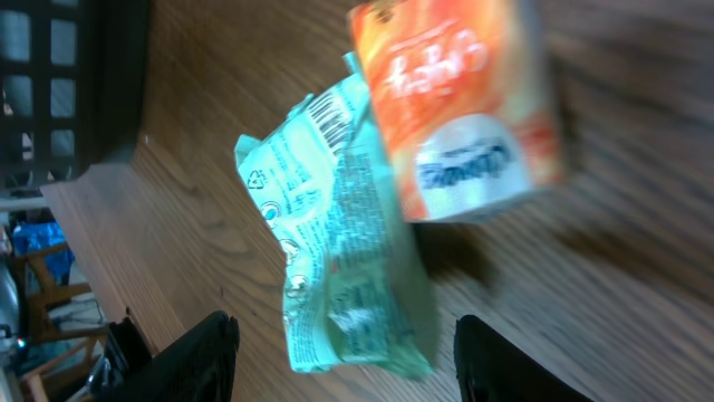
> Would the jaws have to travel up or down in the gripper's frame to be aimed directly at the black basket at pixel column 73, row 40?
up
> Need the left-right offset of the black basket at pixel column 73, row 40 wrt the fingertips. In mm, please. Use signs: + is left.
180
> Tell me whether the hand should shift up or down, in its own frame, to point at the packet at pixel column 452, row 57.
up
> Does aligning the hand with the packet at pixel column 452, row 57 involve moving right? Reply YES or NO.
YES
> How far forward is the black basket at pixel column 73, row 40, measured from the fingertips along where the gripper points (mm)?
176
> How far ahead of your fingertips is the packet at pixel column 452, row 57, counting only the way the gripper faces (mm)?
37
